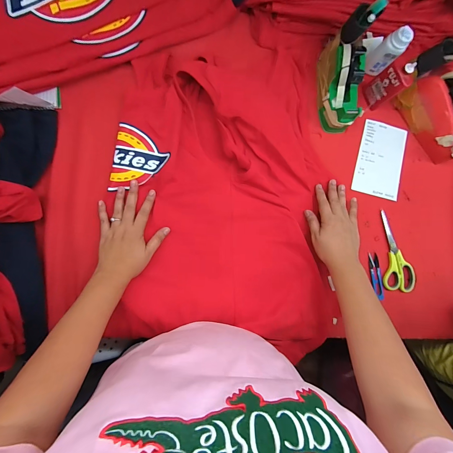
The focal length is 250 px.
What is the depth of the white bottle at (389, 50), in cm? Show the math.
Endpoints: (365, 72), (413, 30)
Real size ≈ 13.0 cm
Apparent size = √((413 − 365)² + (72 − 30)²) = 64 px
Distance = focal length × real size ÷ apparent size = 250 × 13.0 ÷ 64 = 50.8 cm
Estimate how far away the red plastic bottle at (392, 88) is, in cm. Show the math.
Endpoints: (365, 100), (416, 64)
Real size ≈ 13.0 cm
Apparent size = √((416 − 365)² + (100 − 64)²) = 62 px
Distance = focal length × real size ÷ apparent size = 250 × 13.0 ÷ 62 = 52.4 cm
